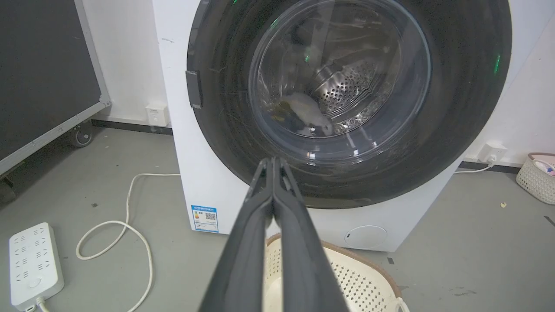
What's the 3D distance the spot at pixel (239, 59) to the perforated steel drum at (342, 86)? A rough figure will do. about 20cm
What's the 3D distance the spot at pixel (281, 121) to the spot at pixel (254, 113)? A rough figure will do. about 6cm
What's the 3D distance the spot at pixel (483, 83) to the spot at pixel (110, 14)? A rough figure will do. about 119cm
